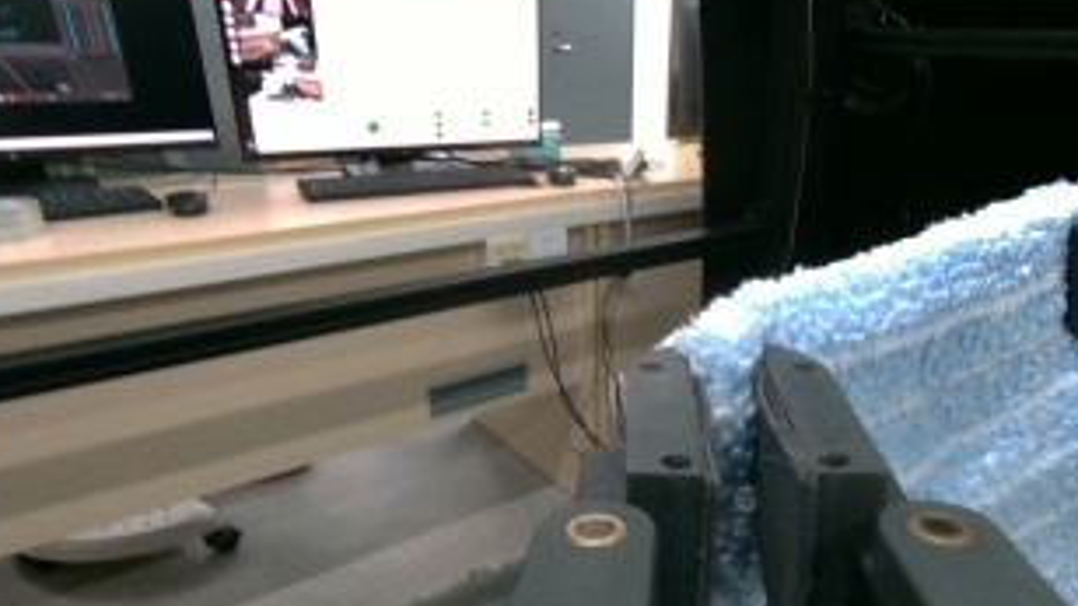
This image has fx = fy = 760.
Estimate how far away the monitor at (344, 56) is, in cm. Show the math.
True size ≈ 60.1 cm
Endpoints: (225, 56), (537, 56)
Size in pixels = 537 - 225 = 312 px
Distance from the camera = focal length · true size / size in pixels = 760 · 60.1 / 312 = 146.4 cm
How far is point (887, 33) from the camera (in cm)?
123.4
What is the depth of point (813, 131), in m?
1.293
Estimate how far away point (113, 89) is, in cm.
129.3
